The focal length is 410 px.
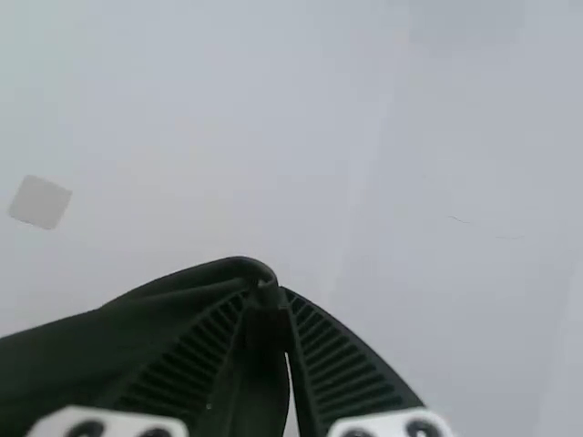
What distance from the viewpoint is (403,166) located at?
53.1 centimetres

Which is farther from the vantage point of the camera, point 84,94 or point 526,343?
point 526,343

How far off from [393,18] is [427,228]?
11.03 inches

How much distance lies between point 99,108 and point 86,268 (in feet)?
0.605

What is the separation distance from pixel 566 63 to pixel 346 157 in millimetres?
344

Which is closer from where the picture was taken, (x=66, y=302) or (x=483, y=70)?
(x=66, y=302)

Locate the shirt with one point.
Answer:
(109, 342)

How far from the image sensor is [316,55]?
525 mm

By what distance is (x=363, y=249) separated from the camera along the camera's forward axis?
1.697 feet

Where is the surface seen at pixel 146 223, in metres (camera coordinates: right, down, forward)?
(-0.179, 0.005, 0.476)

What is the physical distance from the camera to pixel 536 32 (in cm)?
57.1

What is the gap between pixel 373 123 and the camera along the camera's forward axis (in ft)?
1.740

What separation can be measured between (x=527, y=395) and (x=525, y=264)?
0.167 meters

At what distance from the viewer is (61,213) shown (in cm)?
46.6

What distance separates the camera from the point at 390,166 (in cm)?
52.9

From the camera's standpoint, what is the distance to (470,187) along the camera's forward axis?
540mm

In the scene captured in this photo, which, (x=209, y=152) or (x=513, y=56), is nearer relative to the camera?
(x=209, y=152)

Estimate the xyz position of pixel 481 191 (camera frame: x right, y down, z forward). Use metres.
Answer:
(0.238, -0.036, 0.541)
